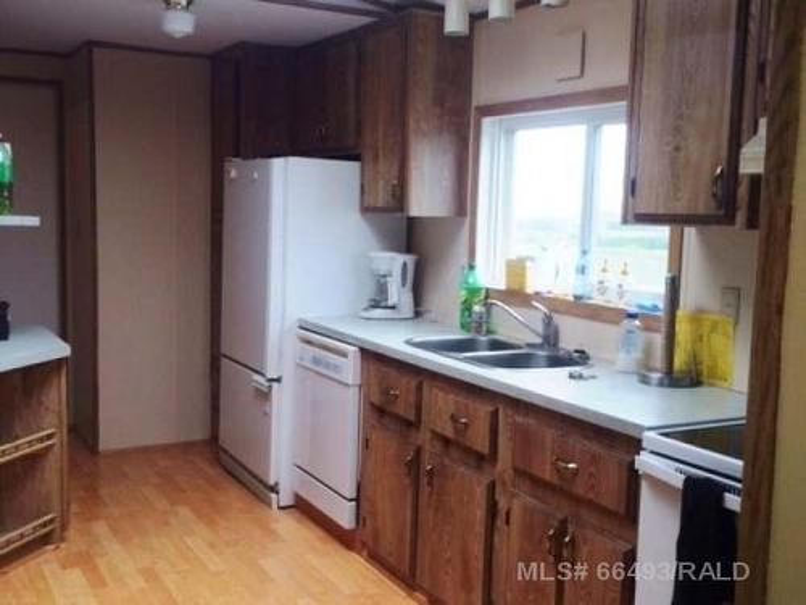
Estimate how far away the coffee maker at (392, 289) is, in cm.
398.8
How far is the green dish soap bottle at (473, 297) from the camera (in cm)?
370.6
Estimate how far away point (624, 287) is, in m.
3.205
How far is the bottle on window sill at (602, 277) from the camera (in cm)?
327.7
